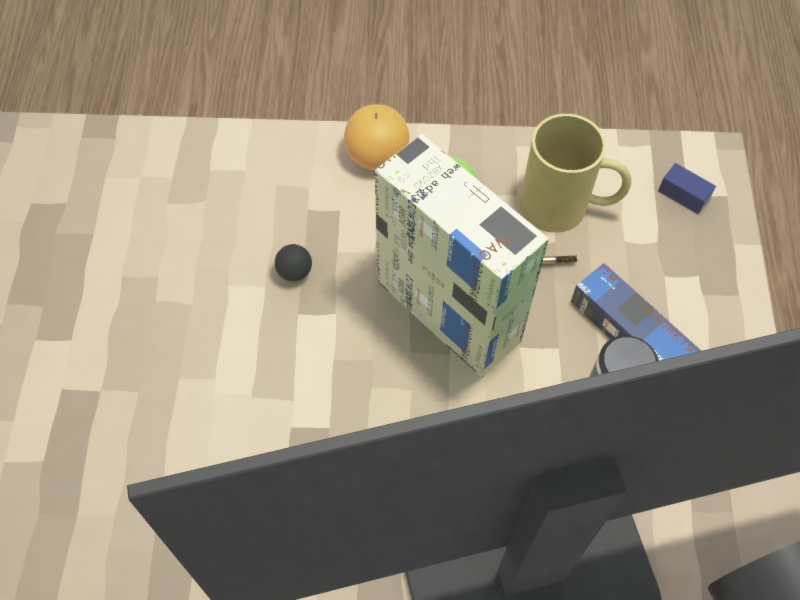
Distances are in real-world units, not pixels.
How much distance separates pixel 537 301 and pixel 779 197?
54.78 inches

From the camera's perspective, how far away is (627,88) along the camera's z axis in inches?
92.35

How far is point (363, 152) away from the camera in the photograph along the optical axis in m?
1.060

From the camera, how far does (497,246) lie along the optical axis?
0.820m

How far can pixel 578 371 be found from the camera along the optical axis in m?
0.989

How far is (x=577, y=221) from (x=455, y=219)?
27.4 cm

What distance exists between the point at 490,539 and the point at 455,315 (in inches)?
9.22

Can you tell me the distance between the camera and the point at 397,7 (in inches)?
97.13

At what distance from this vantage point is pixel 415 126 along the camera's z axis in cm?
113.7

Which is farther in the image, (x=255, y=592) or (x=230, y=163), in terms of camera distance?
(x=230, y=163)

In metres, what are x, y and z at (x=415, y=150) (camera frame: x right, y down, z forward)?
(0.014, -0.134, 0.868)

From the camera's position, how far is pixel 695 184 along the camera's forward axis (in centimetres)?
106.7

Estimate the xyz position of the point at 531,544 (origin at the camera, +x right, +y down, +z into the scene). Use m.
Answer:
(0.097, 0.180, 0.711)

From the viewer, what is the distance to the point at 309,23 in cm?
243.9

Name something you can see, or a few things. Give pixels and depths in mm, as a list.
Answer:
- box (455, 253): 841 mm
- ball (293, 262): 1005 mm

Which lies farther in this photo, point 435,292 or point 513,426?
point 435,292

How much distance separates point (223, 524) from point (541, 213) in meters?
0.581

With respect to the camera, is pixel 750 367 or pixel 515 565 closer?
pixel 750 367
